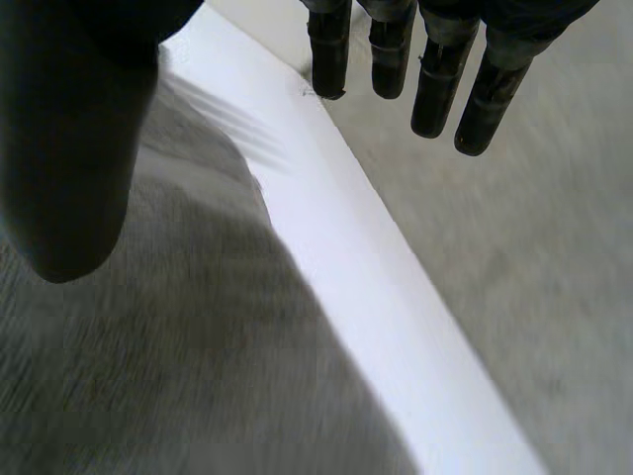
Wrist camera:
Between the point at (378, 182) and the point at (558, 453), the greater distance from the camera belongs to the point at (378, 182).
